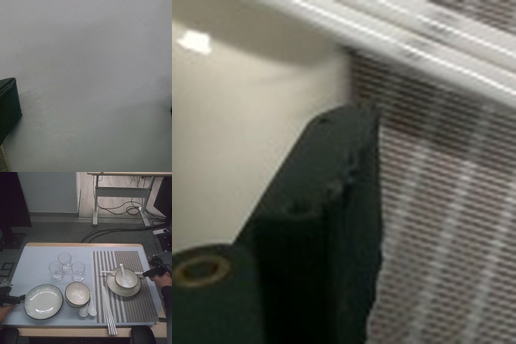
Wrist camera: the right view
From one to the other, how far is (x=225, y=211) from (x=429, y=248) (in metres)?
0.050

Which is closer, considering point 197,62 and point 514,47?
point 514,47

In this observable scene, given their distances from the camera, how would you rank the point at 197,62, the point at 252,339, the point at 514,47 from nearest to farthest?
1. the point at 252,339
2. the point at 514,47
3. the point at 197,62

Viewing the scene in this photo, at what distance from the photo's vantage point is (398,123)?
0.559 feet

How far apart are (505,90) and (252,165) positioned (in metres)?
0.067

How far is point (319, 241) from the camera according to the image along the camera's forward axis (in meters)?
0.074

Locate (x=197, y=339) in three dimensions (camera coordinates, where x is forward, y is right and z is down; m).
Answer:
(0.063, -0.012, 0.015)

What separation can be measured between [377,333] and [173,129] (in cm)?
7.0

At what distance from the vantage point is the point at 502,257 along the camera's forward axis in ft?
0.537

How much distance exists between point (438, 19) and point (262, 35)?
5.1 cm

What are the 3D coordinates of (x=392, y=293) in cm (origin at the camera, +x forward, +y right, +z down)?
(16.7, 1.3, 3.0)

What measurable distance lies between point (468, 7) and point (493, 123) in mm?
32

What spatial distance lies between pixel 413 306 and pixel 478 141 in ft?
0.144

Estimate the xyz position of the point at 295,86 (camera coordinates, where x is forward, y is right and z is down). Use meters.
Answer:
(0.162, -0.011, -0.021)

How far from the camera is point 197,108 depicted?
17.1 cm

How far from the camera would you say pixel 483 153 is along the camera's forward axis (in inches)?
6.55

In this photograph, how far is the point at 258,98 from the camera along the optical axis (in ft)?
0.548

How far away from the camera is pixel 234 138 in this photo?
0.551 ft

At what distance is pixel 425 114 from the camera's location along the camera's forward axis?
0.557 ft

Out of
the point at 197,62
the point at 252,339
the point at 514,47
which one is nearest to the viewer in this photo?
the point at 252,339

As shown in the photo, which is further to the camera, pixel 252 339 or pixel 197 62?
pixel 197 62

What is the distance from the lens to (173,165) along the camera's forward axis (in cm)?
17.0
